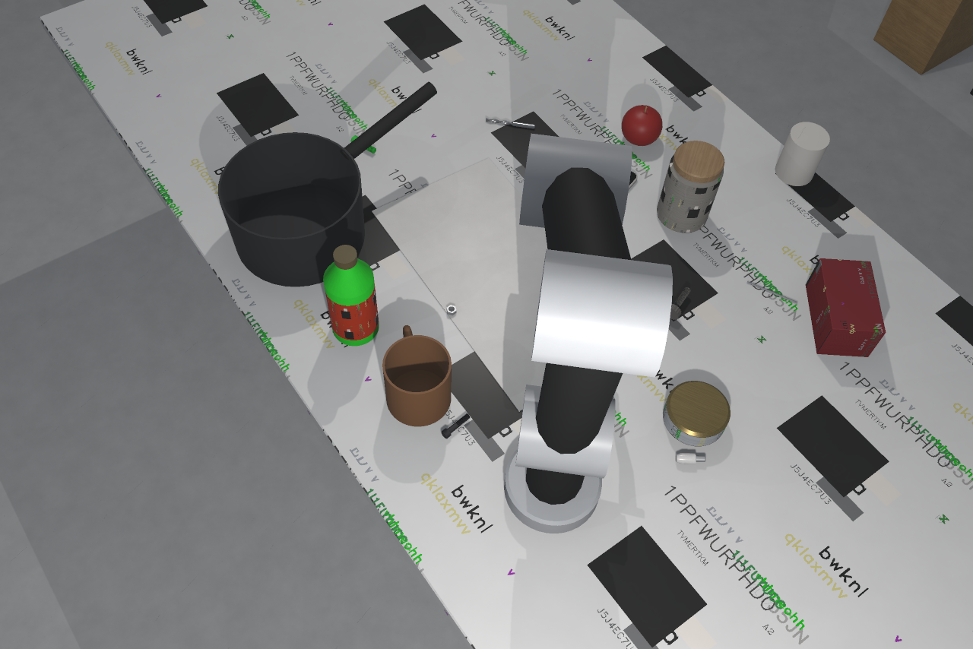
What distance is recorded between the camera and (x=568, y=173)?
90.7cm

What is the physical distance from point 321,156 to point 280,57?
32.7cm

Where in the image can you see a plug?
(689, 458)

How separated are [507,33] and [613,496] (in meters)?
0.893

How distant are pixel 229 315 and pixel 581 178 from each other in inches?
60.04

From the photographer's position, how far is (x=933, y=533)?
1.202 metres

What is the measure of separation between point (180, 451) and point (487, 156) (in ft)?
3.301

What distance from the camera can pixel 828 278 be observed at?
133.4cm

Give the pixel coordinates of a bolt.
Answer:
(454, 426)

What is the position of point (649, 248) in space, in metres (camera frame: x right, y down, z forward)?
(0.248, -0.115, 1.437)

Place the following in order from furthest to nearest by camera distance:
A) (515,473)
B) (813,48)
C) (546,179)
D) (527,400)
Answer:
(813,48)
(515,473)
(527,400)
(546,179)

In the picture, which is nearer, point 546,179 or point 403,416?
point 546,179

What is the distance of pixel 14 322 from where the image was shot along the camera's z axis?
2212mm

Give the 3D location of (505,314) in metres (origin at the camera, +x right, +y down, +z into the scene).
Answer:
(0.028, -0.015, 1.360)

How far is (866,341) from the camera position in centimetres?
130.9

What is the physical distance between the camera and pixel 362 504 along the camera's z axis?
199.6cm

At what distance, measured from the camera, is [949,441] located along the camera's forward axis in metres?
1.274

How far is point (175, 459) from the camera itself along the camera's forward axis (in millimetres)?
2037

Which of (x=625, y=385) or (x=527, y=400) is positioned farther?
(x=625, y=385)
